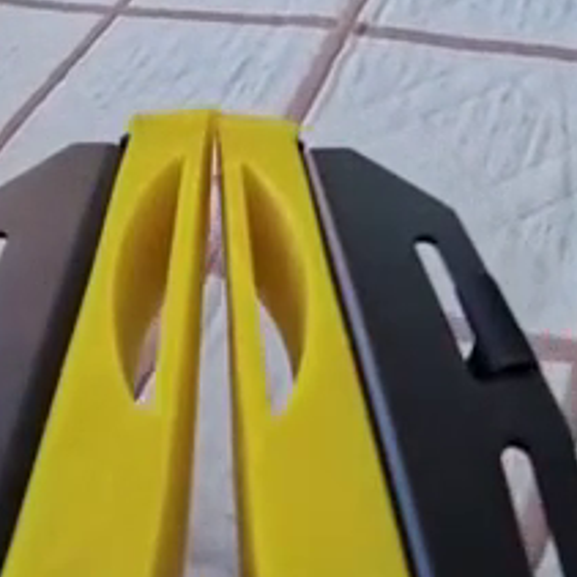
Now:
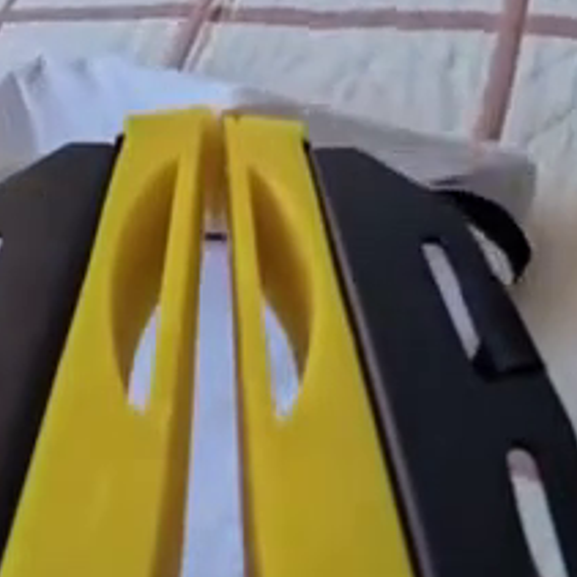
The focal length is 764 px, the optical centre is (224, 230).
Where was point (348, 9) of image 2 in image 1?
[493, 39]
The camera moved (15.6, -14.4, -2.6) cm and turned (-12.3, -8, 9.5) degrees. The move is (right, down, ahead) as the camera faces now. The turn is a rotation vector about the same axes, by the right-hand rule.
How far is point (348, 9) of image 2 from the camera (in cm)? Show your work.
Match in image 1: (493, 39)
Lens distortion: too large to triangulate
Estimated depth ≈ 49.5 cm
